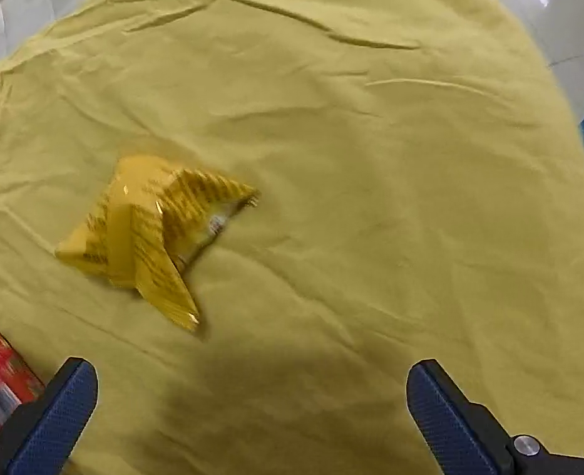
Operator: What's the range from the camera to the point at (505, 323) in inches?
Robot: 6.5
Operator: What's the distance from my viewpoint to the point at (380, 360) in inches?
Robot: 6.8
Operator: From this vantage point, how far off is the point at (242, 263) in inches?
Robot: 7.3
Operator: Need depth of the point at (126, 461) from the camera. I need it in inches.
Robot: 7.5
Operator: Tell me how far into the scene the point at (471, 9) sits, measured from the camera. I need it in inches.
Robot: 6.9
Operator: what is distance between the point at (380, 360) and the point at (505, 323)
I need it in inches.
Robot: 2.6
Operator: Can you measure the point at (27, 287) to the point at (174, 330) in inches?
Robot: 4.3
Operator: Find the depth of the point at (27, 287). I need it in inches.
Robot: 7.9
